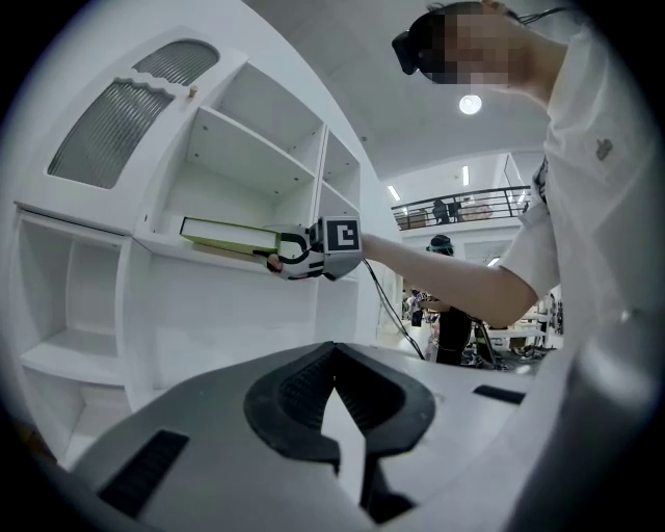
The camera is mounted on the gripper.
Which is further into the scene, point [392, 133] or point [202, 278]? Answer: point [392, 133]
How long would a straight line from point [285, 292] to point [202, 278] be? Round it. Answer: 34 centimetres
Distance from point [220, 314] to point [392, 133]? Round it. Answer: 537 centimetres
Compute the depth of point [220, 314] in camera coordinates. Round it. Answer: 46 centimetres
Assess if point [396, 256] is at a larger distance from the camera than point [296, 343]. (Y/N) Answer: N
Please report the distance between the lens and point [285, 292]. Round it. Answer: 68 centimetres
